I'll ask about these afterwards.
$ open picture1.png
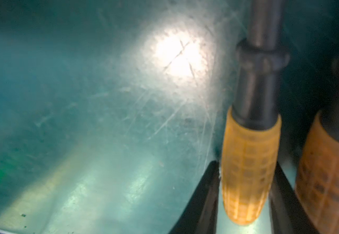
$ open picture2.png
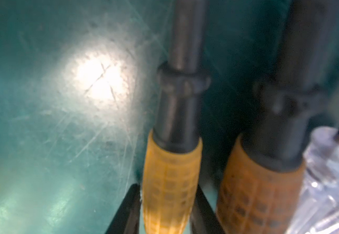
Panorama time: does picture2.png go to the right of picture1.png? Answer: yes
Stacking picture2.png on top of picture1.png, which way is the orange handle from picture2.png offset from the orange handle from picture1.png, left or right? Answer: left
